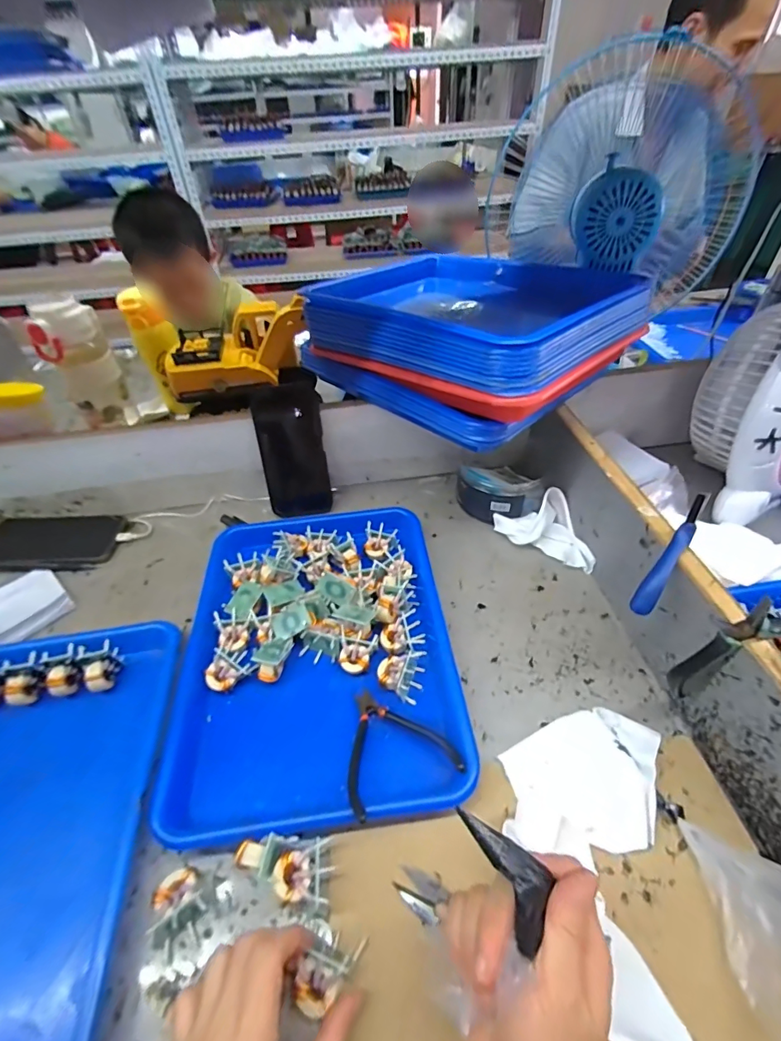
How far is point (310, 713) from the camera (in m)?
0.430
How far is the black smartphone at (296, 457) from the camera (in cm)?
57.7
